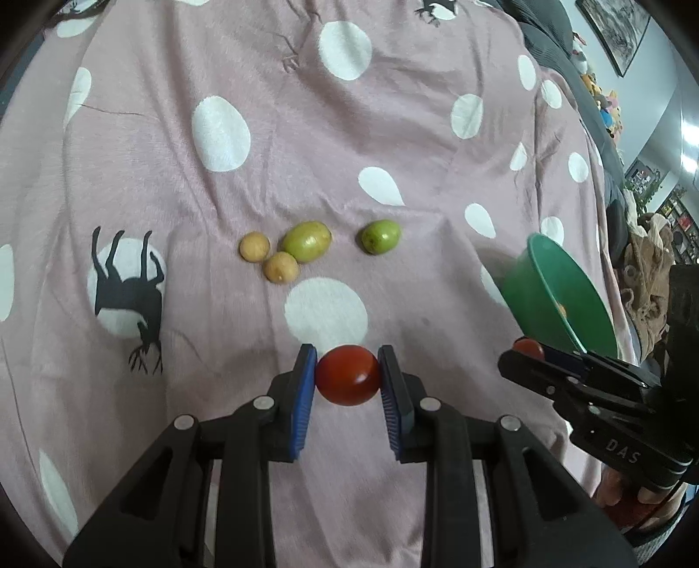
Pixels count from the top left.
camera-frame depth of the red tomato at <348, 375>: 0.106 m
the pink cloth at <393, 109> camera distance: 0.260 m
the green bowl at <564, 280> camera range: 0.313 m
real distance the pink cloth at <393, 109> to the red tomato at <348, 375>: 0.290 m
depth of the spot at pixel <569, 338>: 0.176 m
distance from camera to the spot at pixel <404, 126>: 0.280 m
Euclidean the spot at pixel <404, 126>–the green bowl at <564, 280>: 0.321 m
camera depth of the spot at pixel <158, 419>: 0.123 m
